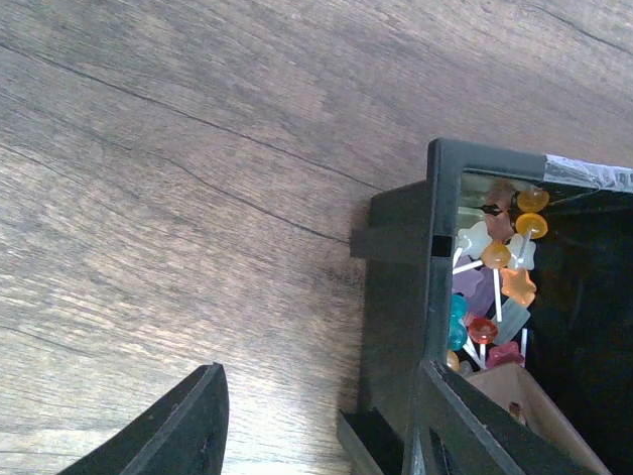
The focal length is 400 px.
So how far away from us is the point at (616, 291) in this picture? It's 20.7 cm away.
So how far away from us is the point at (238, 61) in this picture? It's 19.0 cm away.
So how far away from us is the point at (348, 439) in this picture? It's 18.7 cm away.
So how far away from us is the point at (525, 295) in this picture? It's 21.3 cm away.
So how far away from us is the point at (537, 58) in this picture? It's 23.3 cm away.
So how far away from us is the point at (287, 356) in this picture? It's 19.4 cm away.
